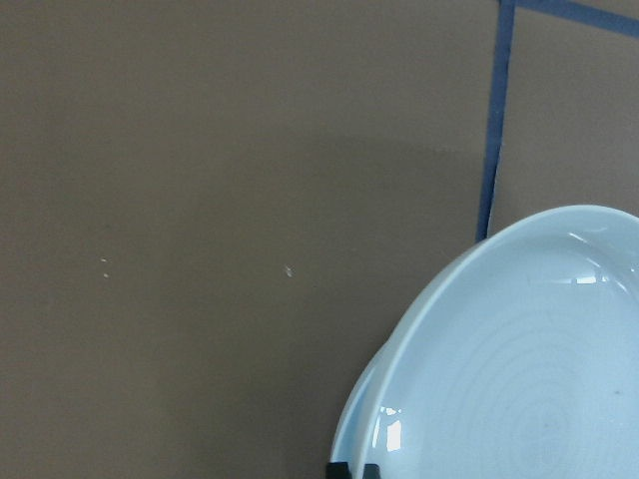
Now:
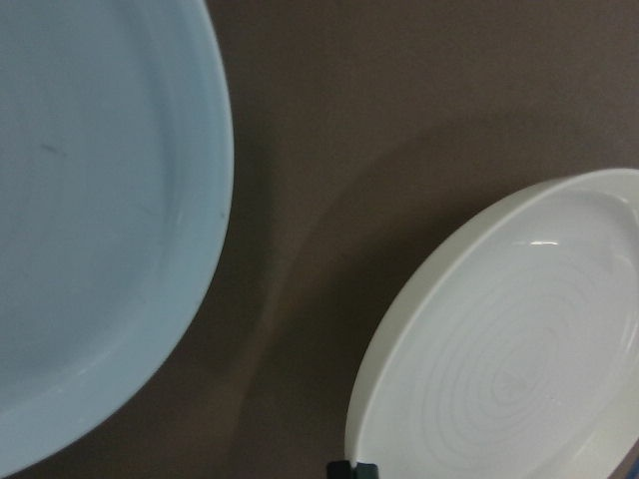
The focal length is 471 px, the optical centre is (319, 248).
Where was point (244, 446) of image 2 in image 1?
out of view
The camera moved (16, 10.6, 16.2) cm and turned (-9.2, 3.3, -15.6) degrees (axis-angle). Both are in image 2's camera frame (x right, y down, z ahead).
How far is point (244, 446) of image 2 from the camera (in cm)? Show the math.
In image 1: out of view, so can't triangulate
Depth by eye ~ 17.2 cm
